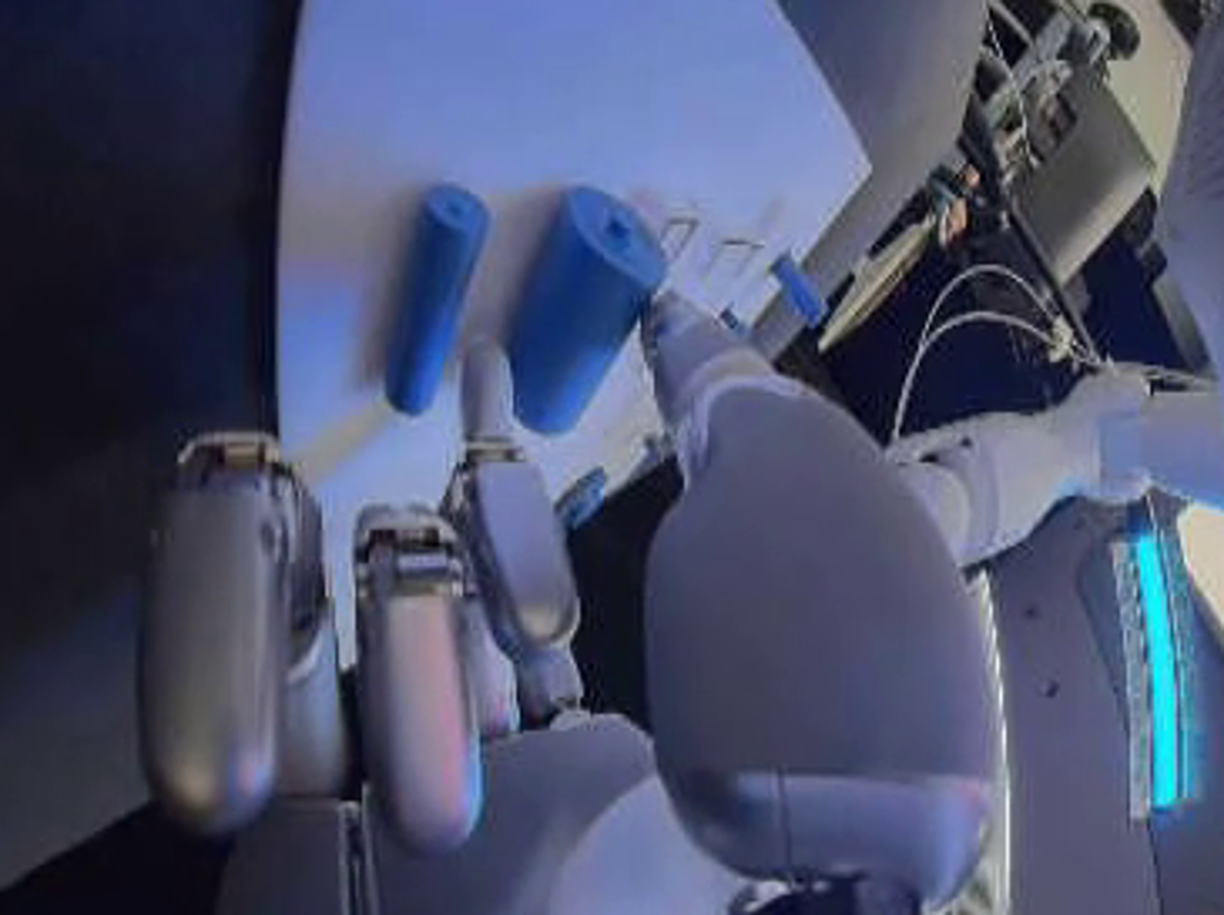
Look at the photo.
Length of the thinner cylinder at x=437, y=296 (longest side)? around 4.7 centimetres
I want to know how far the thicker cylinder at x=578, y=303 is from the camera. around 12.4 centimetres
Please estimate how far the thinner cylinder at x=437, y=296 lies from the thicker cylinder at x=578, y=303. around 4.5 centimetres
